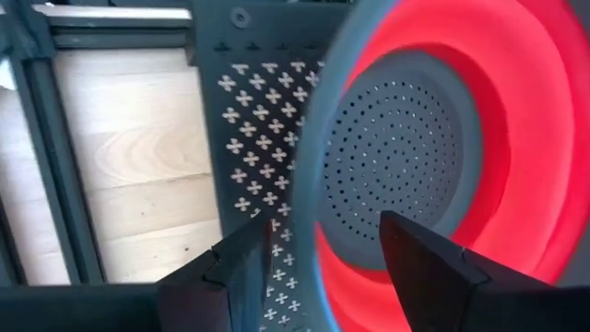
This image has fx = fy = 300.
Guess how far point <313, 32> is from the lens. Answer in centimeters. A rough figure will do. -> 16 cm
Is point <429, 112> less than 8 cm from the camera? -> nope
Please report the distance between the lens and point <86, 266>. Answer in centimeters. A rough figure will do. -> 25 cm
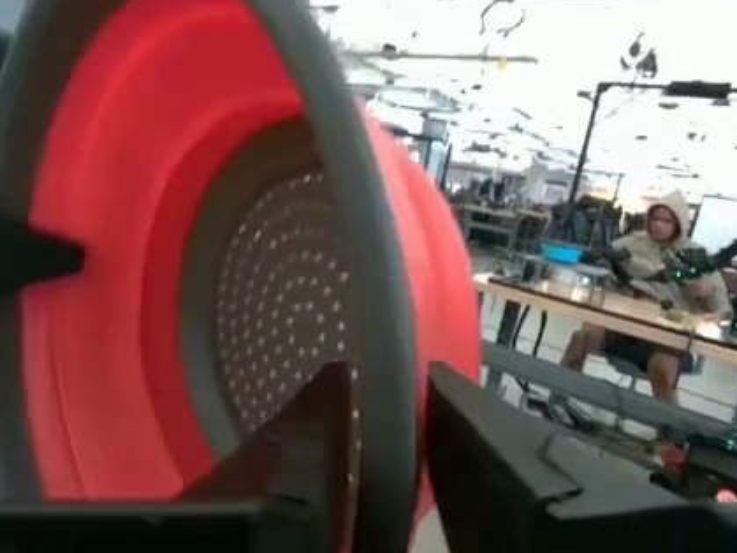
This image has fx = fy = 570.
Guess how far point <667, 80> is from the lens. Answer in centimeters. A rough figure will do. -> 305 cm
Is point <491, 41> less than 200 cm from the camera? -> nope
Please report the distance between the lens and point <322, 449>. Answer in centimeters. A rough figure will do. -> 7 cm
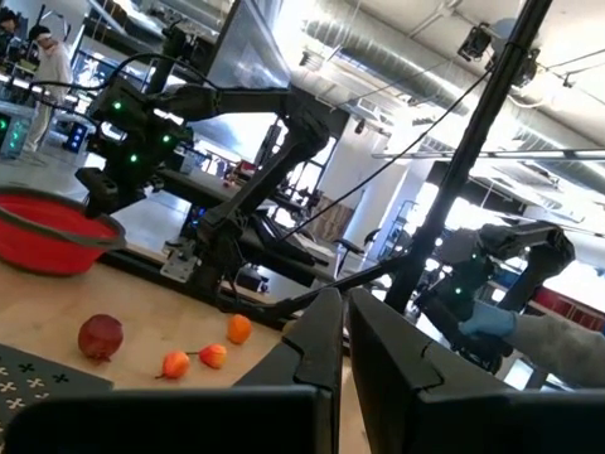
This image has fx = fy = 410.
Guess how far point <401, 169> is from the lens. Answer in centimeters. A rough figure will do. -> 538 cm
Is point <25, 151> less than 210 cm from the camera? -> nope
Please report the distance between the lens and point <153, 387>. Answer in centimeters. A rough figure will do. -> 45 cm
